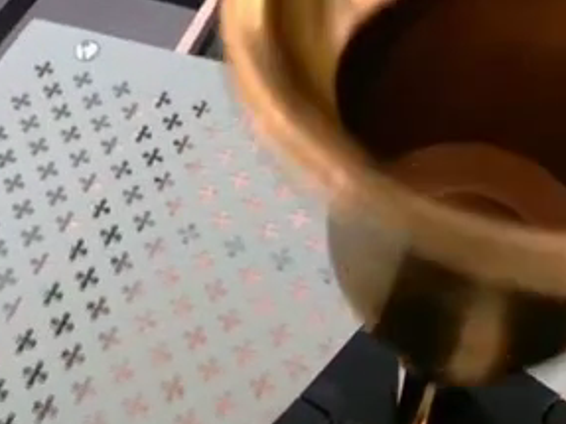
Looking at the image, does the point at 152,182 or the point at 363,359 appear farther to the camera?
the point at 152,182

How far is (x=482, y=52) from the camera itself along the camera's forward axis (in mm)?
79

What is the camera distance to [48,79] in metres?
0.250

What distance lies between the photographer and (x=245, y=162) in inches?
8.77

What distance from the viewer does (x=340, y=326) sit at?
18.8 cm

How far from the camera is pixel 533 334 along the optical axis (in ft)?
0.191

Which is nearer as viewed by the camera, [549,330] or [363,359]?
[549,330]

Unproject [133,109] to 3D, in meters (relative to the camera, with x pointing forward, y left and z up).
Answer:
(0.239, 0.053, 0.037)

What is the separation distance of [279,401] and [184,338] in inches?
1.36

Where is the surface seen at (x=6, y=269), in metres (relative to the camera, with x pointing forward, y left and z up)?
(0.209, 0.086, -0.018)

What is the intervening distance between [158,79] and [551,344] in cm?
20.8

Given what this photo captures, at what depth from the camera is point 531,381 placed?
0.075 m

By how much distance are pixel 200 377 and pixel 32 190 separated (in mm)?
90

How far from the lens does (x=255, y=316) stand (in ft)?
0.632

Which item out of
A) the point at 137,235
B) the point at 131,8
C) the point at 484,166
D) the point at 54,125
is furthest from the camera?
the point at 131,8

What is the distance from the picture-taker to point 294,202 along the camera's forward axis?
0.213 m

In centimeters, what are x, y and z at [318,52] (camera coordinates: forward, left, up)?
(6.7, -0.4, 1.7)

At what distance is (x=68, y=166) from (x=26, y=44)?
64 mm

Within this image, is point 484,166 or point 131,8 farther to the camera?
point 131,8

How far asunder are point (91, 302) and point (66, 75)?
9.6 centimetres

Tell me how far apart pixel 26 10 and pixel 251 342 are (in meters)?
1.782

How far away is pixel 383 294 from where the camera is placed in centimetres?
6.4

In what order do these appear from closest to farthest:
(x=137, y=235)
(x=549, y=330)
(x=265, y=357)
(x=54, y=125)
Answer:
(x=549, y=330), (x=265, y=357), (x=137, y=235), (x=54, y=125)
